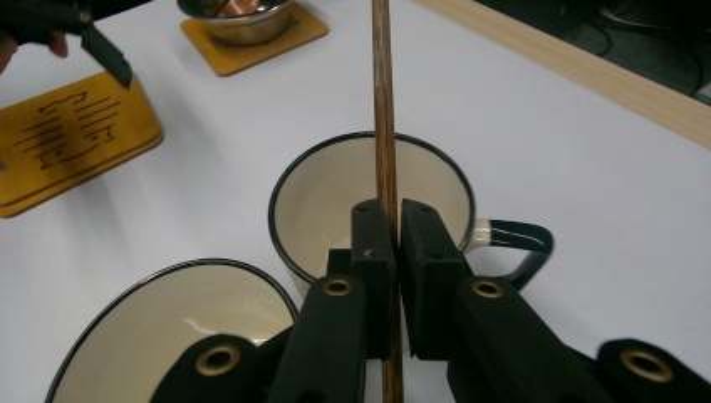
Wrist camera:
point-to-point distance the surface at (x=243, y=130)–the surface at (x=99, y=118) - 14cm.
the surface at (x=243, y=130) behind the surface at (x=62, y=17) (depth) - 9cm.
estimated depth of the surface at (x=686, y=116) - 33cm.
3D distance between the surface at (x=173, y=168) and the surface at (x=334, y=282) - 29cm.
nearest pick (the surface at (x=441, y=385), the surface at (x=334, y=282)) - The surface at (x=334, y=282).
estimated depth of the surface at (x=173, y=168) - 31cm.
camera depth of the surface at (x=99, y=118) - 35cm.
